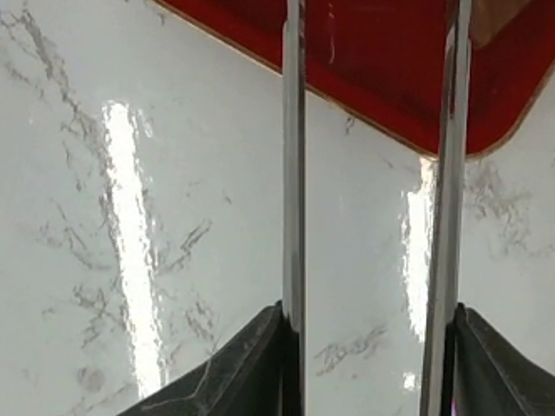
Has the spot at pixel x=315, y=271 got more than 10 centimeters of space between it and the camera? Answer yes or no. yes
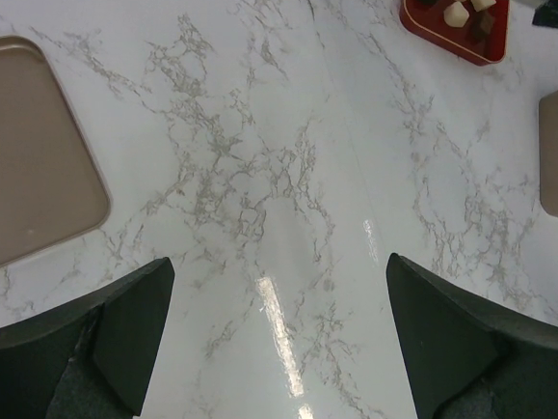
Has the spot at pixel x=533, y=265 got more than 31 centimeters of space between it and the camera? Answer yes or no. yes
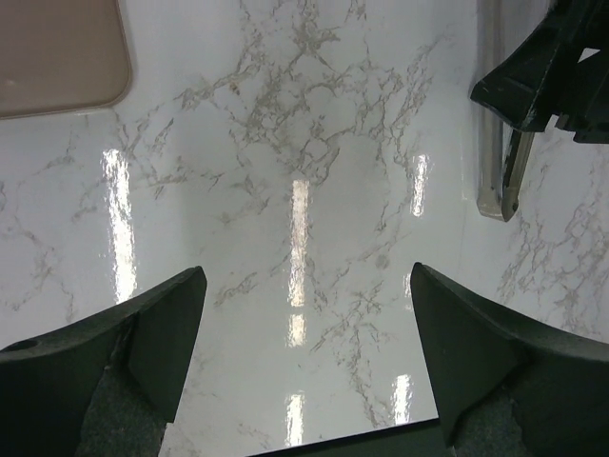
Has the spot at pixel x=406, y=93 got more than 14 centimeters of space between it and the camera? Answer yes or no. yes
